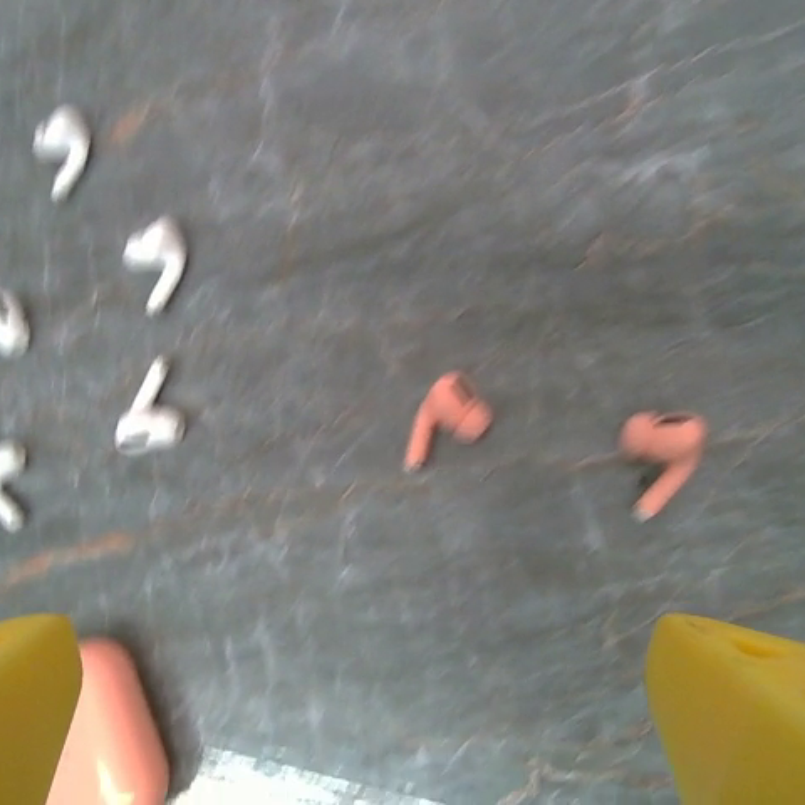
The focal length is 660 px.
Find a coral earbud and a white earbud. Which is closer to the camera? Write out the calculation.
Coral earbud: at (671, 440), depth ~ 18.4 cm
White earbud: at (62, 138), depth ~ 26.3 cm
Comparison: 18.4 < 26.3
Closer to the camera: coral earbud
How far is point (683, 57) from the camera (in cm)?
21.7
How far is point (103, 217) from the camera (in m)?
0.264
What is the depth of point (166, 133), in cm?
26.3
